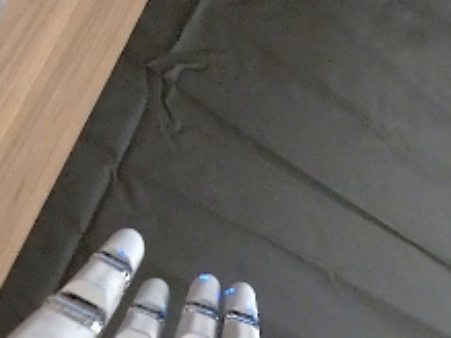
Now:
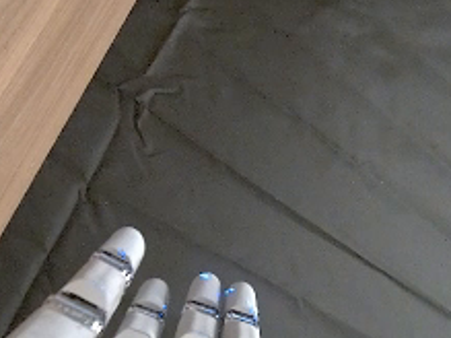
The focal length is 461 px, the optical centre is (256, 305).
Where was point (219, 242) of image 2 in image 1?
[249, 217]
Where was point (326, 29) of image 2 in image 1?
out of view
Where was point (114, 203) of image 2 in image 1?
[145, 181]
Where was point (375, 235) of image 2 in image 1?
[406, 207]
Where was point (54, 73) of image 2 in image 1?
[86, 51]
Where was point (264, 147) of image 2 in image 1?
[292, 120]
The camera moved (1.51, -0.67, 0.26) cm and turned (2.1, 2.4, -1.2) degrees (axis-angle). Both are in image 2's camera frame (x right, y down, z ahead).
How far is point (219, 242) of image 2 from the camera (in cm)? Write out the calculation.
Same point in image 1: (249, 217)
Lens distortion: small, but non-square pixels can throw off triangulation
Depth ≈ 55.2 cm
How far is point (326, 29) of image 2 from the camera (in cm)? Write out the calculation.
Same point in image 1: out of view, so can't triangulate
Depth ≈ 61.2 cm
